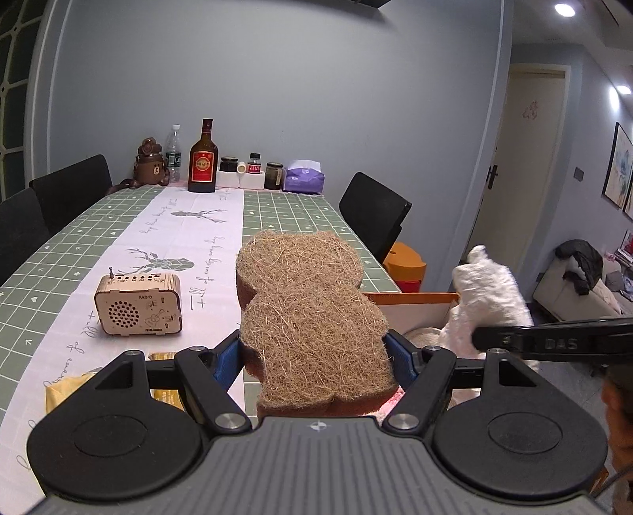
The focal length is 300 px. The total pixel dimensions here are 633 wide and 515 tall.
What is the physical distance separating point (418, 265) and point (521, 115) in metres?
2.055

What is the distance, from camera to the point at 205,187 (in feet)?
2.969

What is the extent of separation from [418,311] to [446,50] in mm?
1263

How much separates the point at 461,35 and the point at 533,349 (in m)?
1.453

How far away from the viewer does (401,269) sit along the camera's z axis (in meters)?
1.058

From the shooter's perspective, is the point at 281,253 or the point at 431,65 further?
the point at 431,65

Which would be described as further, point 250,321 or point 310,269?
point 310,269

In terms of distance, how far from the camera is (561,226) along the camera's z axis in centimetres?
169.5

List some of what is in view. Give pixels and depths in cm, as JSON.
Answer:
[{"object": "towel", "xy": [491, 301], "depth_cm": 19.1}, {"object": "small wooden radio", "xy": [139, 305], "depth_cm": 30.5}, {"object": "green checked table", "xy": [301, 214], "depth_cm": 85.1}, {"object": "bear-shaped brown fibre sponge", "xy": [309, 317], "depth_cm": 12.6}]

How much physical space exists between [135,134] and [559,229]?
8.786ft

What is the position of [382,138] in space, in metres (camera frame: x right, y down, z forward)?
(0.266, -0.519, 1.123)

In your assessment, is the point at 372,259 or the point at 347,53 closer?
the point at 372,259

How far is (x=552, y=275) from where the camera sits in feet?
5.884

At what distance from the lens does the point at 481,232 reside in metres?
2.508

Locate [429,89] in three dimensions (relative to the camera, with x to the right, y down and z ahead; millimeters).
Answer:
(480, -752, 1048)

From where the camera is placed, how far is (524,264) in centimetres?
194.9

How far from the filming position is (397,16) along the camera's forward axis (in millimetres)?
863

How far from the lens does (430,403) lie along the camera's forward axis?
66 mm
